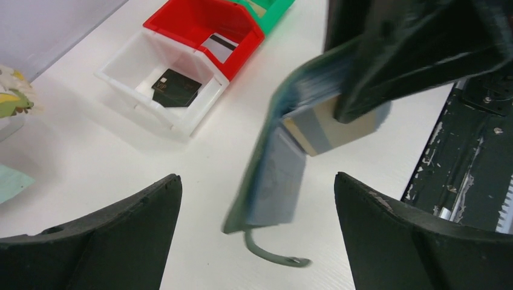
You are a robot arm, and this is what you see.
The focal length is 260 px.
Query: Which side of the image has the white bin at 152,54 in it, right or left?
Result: left
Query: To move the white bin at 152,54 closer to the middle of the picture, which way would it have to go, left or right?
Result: right
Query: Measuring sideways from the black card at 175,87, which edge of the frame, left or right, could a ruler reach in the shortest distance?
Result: left
